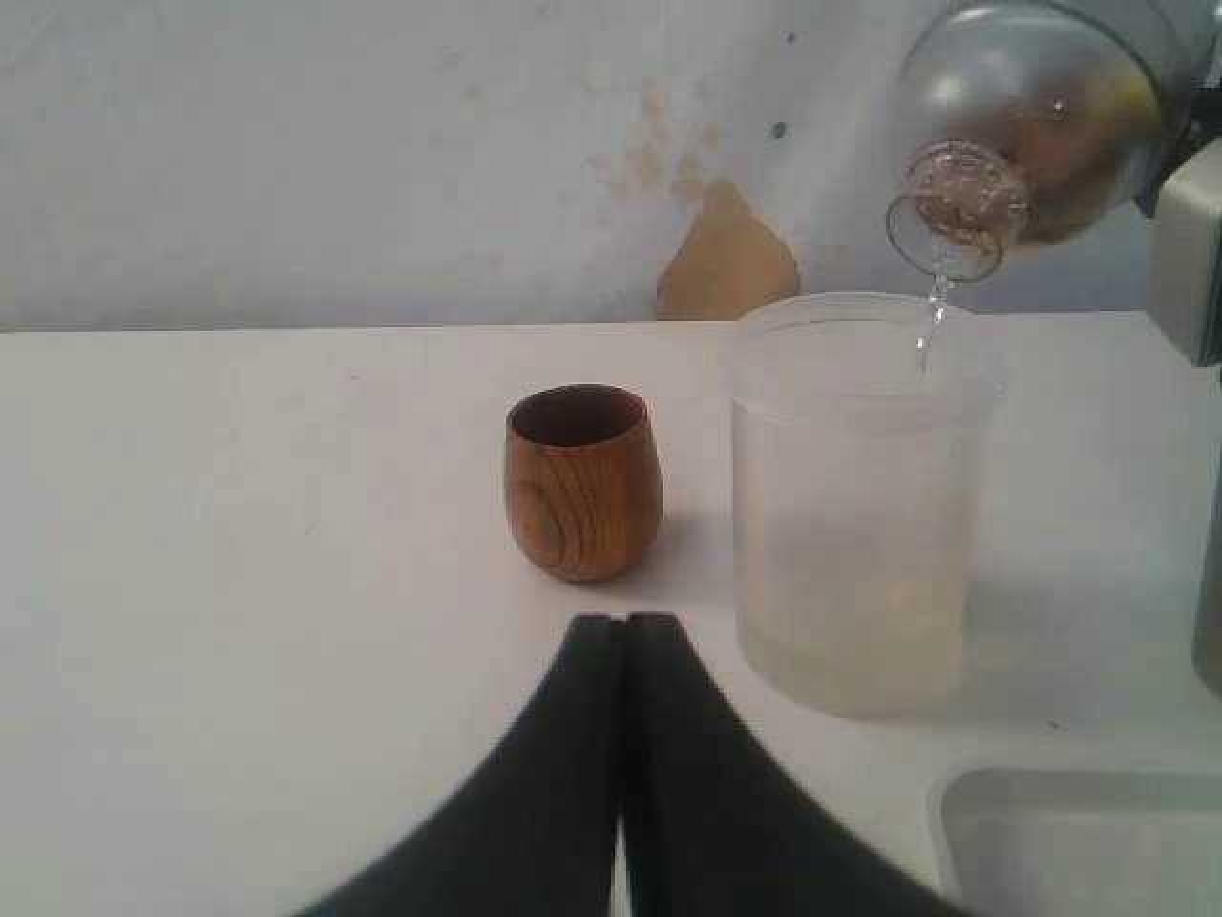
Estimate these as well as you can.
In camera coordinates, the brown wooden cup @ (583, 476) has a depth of 40.2 cm.
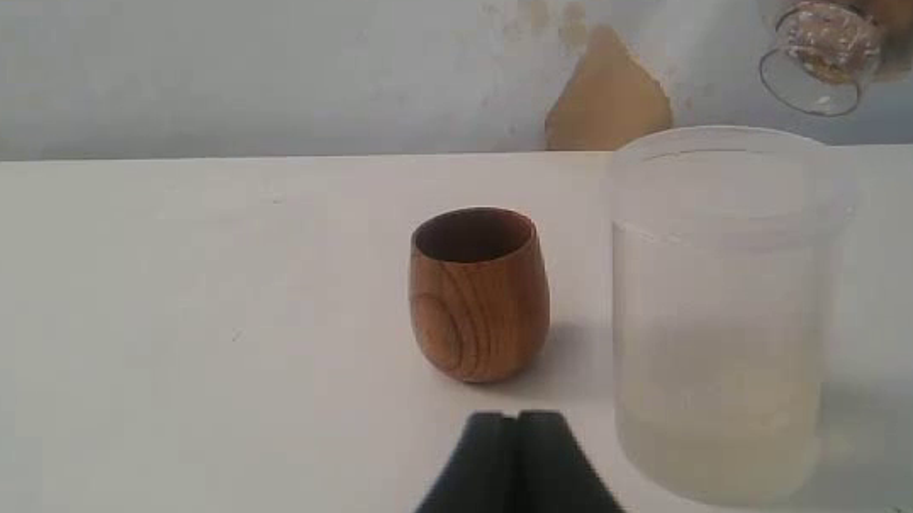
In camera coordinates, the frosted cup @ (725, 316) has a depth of 31.8 cm.
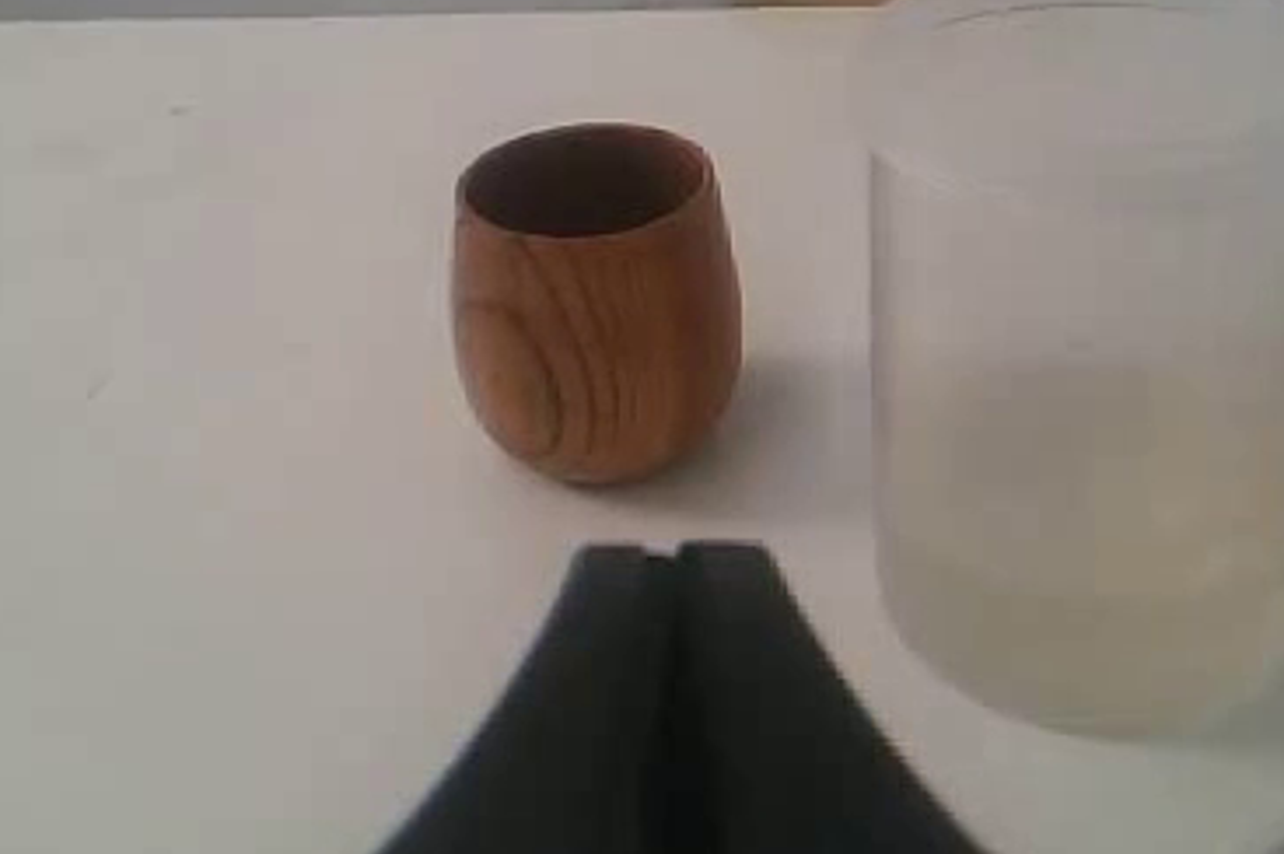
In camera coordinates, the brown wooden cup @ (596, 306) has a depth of 40.3 cm.
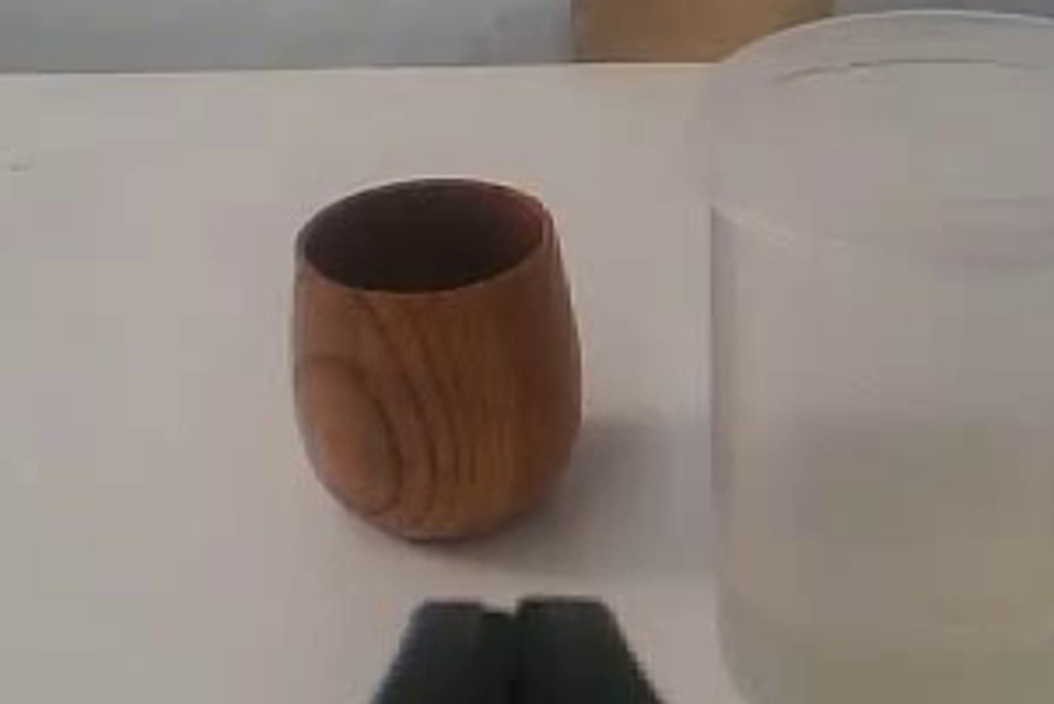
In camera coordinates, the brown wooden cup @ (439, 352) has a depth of 40.4 cm.
